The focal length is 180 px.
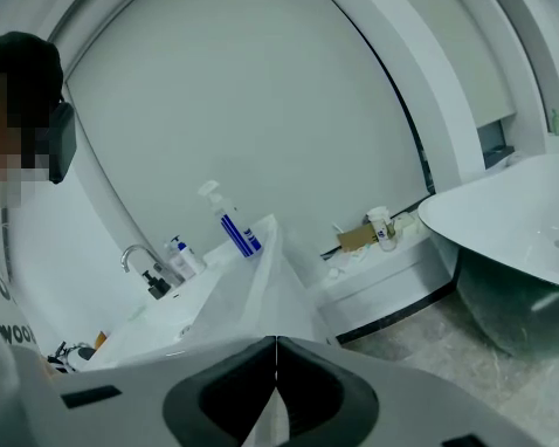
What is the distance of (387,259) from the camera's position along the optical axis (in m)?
0.687

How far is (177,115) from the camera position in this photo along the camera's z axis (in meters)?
0.706

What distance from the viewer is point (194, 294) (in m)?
0.598

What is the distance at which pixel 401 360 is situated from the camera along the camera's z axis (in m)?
0.598

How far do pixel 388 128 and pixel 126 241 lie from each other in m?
1.406

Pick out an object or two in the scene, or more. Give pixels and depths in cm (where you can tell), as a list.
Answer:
- faucet (168, 274): 63.8 cm
- pump bottle (237, 231): 45.5 cm
- white bathtub (552, 242)

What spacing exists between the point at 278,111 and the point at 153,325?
1.104 meters

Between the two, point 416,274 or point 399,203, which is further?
point 399,203

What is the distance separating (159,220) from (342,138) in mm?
982

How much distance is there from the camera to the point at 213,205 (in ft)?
1.485

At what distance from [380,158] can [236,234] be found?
2.381 feet

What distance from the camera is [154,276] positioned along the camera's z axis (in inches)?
26.90

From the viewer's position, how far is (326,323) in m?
0.796

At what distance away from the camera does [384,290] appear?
724mm

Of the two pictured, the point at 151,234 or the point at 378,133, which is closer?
the point at 378,133

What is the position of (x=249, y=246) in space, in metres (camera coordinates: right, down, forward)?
(-0.080, 0.060, 0.467)

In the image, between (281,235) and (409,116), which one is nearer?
(281,235)

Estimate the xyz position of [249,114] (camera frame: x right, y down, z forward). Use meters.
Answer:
(-0.125, -0.470, 0.709)
